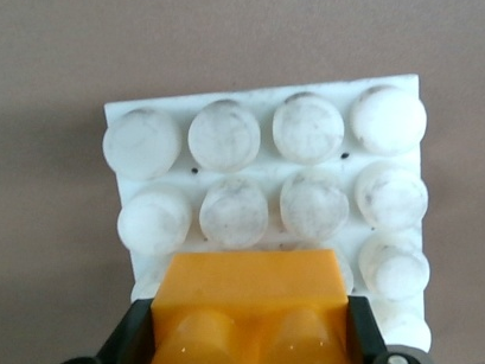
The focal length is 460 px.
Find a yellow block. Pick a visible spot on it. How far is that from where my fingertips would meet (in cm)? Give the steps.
Where the fingertips would meet: pixel (252, 317), depth: about 16.4 cm
Yellow block: pixel (242, 317), depth: about 14.1 cm
Ahead = object depth - fingertip depth = 14.1 - 16.4 = -2.3 cm
Right of the fingertips: about -0.2 cm
Down from the fingertips: about -0.9 cm
Distance = sqrt(ahead^2 + right^2 + down^2) = sqrt((-2.3)^2 + (-0.2)^2 + (-0.9)^2) = 2.5 cm
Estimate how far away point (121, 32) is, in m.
0.183
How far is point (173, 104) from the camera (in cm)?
18.7
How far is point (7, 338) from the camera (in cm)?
20.9
